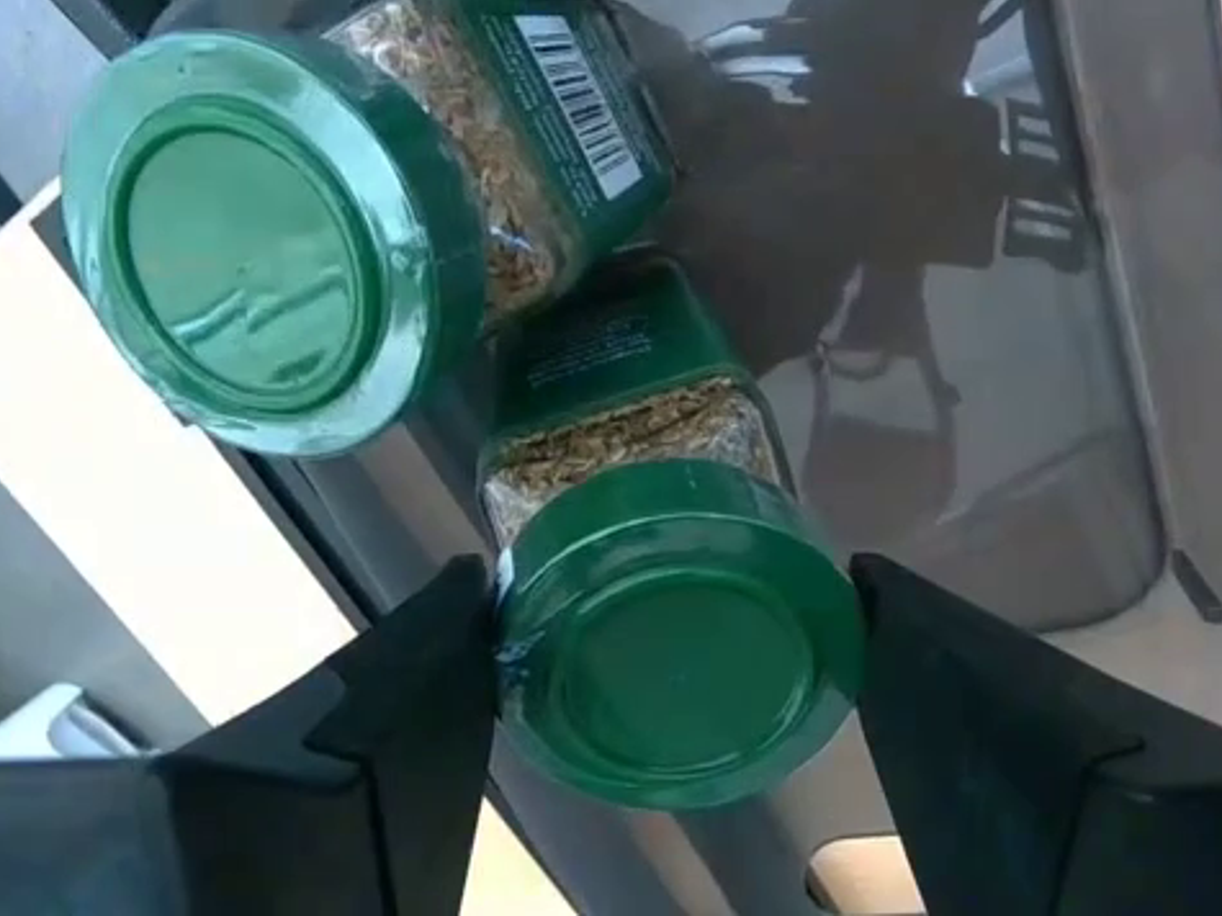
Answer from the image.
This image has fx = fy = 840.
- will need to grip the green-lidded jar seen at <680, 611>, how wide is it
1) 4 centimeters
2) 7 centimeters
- 1) 4 centimeters
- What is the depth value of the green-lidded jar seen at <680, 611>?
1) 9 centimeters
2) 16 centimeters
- 1) 9 centimeters
